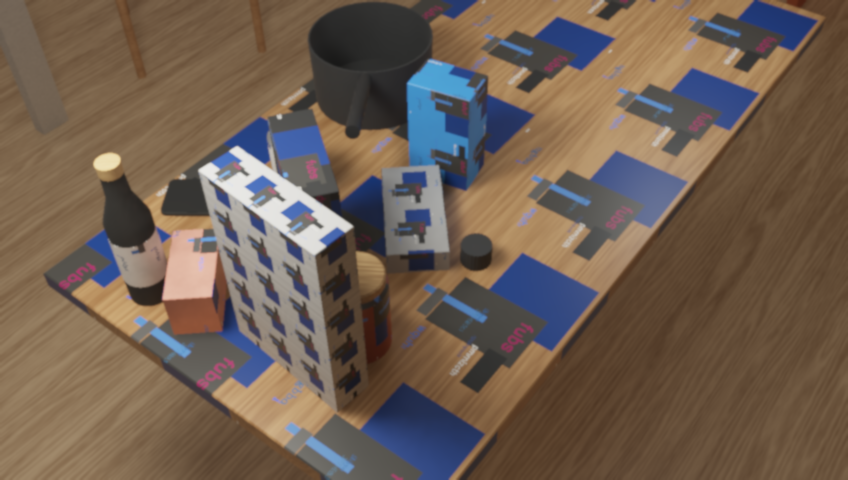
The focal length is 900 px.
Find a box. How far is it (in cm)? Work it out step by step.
Position in the image: (195, 283)
Endpoints: (194, 230), (194, 332)
Apparent size = 332 - 230 = 102 px
Physical size: about 13.6 cm
Depth = focal length * physical size / apparent size = 900 * 13.6 / 102 = 120.0 cm
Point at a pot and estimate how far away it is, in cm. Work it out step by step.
Position in the image: (367, 49)
Endpoints: (313, 77), (431, 59)
Apparent size = sqrt((431 - 313)^2 + (77 - 59)^2) = 119 px
Physical size: about 19.0 cm
Depth = focal length * physical size / apparent size = 900 * 19.0 / 119 = 143.7 cm
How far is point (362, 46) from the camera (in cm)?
155.3
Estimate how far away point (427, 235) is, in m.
1.23
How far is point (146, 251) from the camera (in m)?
1.13
